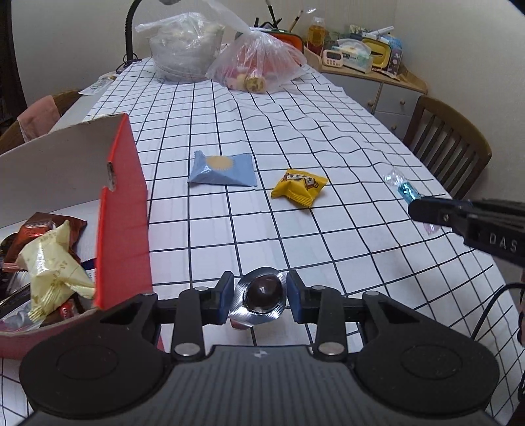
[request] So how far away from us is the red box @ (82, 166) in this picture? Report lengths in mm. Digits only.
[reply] 231
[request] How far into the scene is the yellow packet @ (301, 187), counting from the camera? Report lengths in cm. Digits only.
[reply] 27.6
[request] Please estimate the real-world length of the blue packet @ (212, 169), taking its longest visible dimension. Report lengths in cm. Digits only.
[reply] 8.1
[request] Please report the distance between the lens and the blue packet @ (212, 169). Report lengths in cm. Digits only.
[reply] 29.8
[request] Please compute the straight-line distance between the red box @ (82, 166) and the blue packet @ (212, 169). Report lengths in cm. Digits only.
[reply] 16.5
